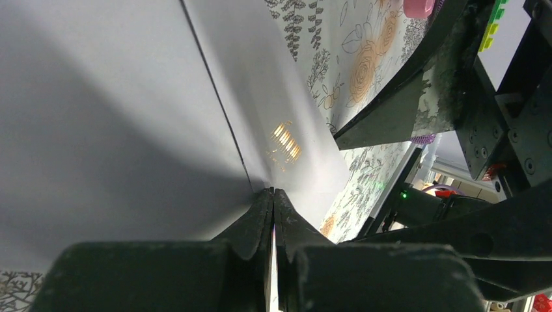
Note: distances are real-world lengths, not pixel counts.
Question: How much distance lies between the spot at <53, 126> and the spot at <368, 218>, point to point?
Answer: around 0.379m

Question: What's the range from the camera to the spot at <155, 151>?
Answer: around 0.091m

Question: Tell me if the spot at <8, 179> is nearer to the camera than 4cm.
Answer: nope

